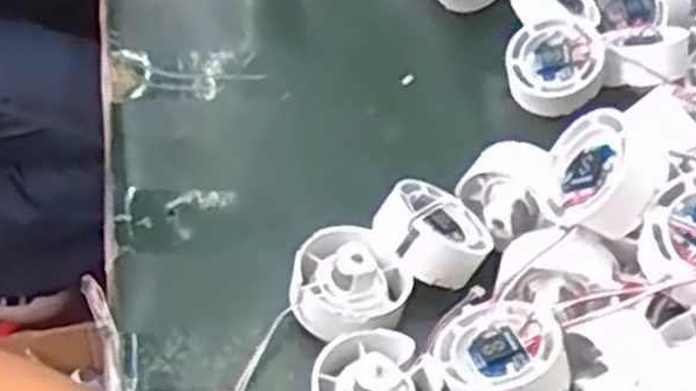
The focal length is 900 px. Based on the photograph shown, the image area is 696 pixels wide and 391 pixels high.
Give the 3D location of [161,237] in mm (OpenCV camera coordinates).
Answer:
(-95, 21, 454)

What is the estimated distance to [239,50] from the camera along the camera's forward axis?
1.876 feet

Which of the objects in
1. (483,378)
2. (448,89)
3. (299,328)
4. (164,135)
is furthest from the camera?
(448,89)

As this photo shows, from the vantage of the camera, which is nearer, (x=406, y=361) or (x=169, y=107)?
(x=406, y=361)

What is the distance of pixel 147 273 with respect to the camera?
43.6 cm

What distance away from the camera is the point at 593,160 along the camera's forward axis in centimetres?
41.1

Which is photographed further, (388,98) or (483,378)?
(388,98)

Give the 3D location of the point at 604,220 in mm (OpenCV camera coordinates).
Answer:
(109, 11, 393)

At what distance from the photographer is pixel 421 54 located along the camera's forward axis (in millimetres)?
584

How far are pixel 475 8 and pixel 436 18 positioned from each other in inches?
1.02

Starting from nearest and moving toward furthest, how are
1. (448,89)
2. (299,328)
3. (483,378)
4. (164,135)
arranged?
(483,378) < (299,328) < (164,135) < (448,89)

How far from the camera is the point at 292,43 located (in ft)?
1.923

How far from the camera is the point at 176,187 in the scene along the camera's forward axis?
0.481 meters

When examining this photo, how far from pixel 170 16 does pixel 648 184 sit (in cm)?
33.5

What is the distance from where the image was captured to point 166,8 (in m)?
0.601

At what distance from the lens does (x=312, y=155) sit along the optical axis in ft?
1.667

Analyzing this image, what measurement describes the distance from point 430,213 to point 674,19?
0.245 m

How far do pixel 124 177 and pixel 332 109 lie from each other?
130 mm

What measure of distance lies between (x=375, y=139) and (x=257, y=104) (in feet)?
0.241

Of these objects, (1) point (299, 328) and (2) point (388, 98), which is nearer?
(1) point (299, 328)

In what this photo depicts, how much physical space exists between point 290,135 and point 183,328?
0.483 ft

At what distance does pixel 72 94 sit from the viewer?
33.94 inches

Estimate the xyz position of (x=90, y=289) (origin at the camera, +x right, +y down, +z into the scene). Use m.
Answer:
(-0.123, 0.045, 0.423)
